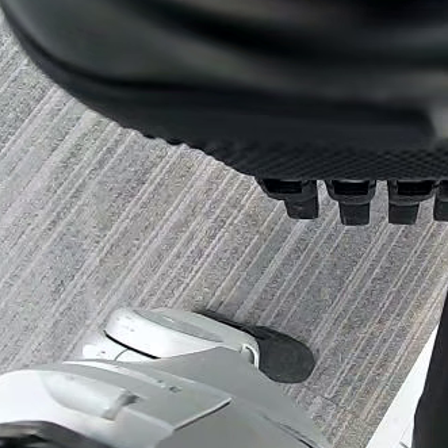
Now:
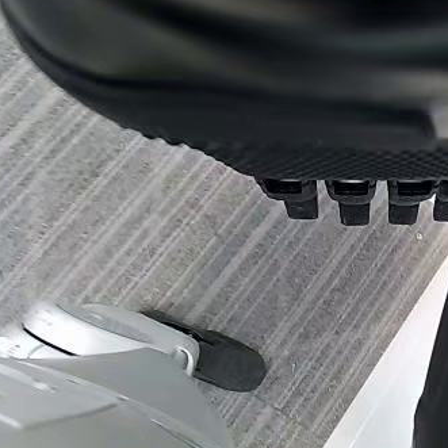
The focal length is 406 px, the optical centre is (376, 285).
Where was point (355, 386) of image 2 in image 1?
[401, 373]
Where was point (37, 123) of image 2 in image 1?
[83, 136]
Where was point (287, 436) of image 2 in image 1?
[338, 424]
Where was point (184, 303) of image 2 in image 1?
[233, 301]
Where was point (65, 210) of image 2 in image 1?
[117, 218]
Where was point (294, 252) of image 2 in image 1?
[334, 244]
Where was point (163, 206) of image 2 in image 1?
[206, 208]
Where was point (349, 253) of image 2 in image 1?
[388, 242]
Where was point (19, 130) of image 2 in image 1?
[67, 144]
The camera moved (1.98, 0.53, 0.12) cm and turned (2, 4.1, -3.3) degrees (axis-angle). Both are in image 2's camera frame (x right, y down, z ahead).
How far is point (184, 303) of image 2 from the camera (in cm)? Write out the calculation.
Match in image 1: (233, 301)
Lens distortion: small
Without the rotation = (233, 301) rotated by (-2, -4.1, 3.3) degrees = (198, 307)
Shift in x = 198 - 184 = 14 px
Pixels from centre = 198 - 376 = -178 px
Depth = (focal length * move right - pixels from centre * move ahead) / shift = (406 * 1.98 - (-178) * 0.12) / 14 = (803.88 - (-21.36)) / 14 = 825.24 / 14 = 58.9 cm
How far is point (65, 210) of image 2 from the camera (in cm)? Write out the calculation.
Match in image 1: (117, 218)
Lens distortion: small
Without the rotation = (117, 218) rotated by (-2, -4.1, 3.3) degrees = (80, 213)
Shift in x = 80 - 65 = 15 px
Pixels from centre = 80 - 376 = -296 px
Depth = (focal length * move right - pixels from centre * move ahead) / shift = (406 * 1.98 - (-296) * 0.12) / 15 = (803.88 - (-35.52)) / 15 = 839.4 / 15 = 56.0 cm
